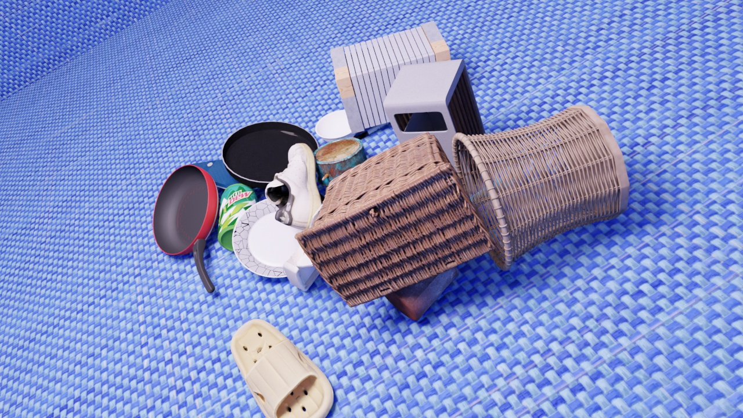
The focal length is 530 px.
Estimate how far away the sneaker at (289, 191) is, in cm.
108.0
